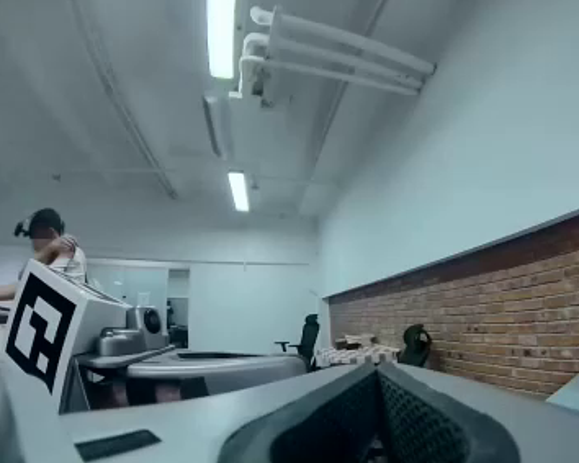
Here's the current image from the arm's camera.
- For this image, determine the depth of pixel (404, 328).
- Approximately 1.893 metres.
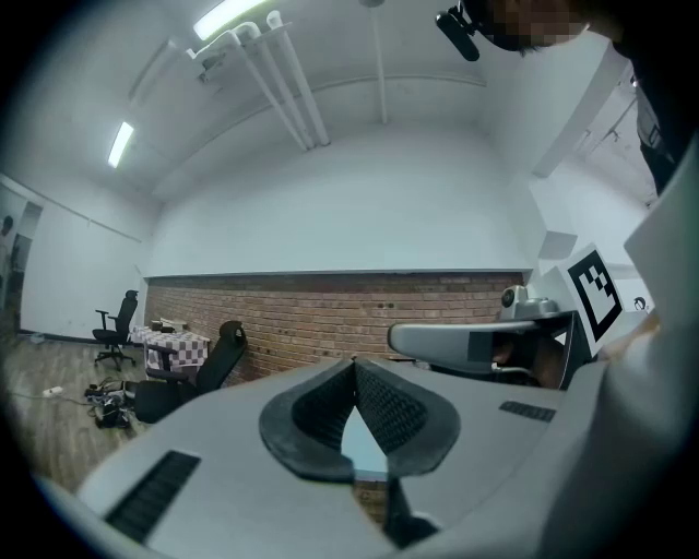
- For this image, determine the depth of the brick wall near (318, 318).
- Approximately 1.197 metres.
